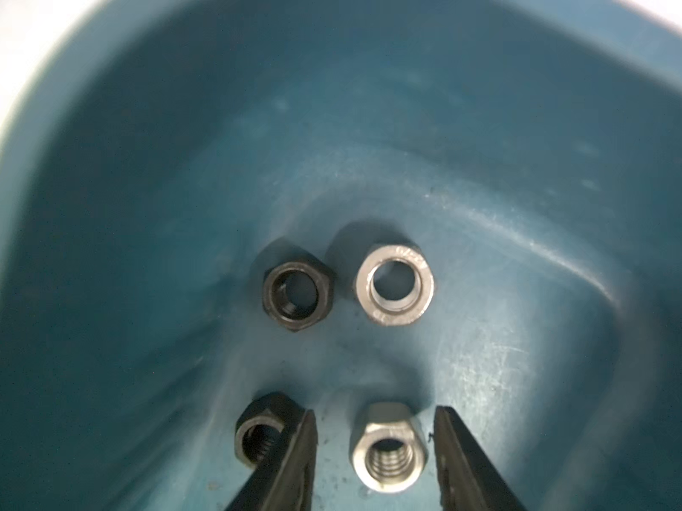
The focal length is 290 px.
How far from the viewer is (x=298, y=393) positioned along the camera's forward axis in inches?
4.10

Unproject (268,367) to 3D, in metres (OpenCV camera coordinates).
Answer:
(-0.025, 0.037, 0.104)

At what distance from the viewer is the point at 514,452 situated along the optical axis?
0.099m

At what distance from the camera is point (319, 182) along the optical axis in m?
0.090

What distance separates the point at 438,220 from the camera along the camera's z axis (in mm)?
91

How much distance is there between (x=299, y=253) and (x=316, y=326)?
2.5cm

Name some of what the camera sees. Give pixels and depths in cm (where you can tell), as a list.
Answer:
- silver nut [385, 452]: 9.9 cm
- storage box [121, 177]

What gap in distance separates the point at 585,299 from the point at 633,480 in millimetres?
57

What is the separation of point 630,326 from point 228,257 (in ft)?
0.422

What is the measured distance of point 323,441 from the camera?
0.349 feet

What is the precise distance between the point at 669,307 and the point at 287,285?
116 millimetres

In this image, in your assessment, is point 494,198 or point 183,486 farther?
point 183,486

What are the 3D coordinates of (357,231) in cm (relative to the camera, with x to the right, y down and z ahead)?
(0.6, -0.7, 9.3)

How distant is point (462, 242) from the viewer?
0.091 m

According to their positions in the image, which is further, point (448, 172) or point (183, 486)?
point (183, 486)

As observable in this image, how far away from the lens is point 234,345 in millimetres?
103

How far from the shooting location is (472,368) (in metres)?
0.096
